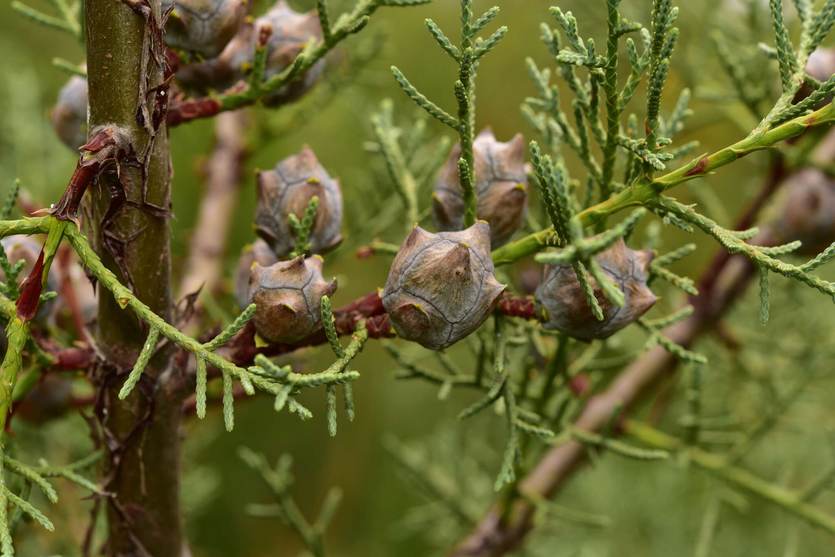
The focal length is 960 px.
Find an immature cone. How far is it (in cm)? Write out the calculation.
Location: (441, 285)
Edges: (407, 339), (484, 222)
Size in the image = sqrt((484 - 407)^2 + (339 - 222)^2) = 140 px
True size: about 2.2 cm
Depth = focal length * true size / size in the image = 960 * 2.2 / 140 = 15.1 cm
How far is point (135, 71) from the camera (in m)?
0.15
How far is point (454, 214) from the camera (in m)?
0.18
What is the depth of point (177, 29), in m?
0.17
